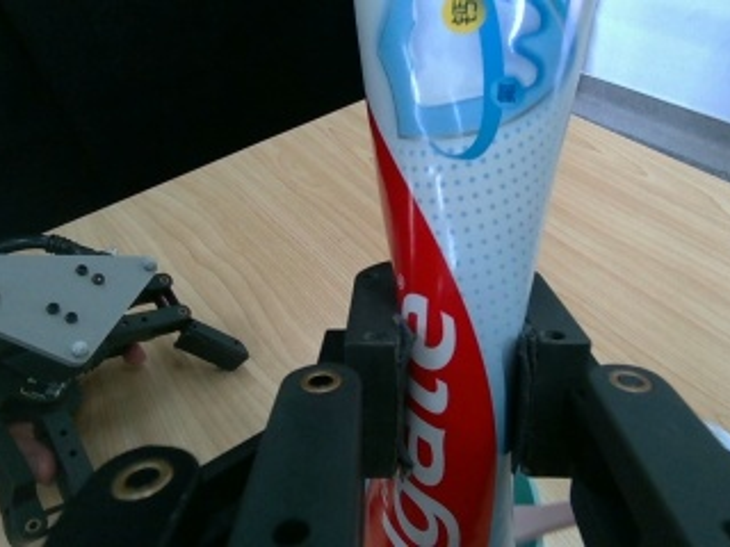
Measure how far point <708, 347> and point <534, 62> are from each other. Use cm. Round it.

30 centimetres

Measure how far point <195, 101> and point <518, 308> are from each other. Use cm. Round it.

125 centimetres

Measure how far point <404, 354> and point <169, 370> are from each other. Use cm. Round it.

29 centimetres

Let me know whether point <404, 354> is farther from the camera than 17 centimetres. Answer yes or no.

No

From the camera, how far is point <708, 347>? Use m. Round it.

It's roughly 0.29 metres from the lens.

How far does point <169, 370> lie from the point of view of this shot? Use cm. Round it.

It's 33 centimetres away.

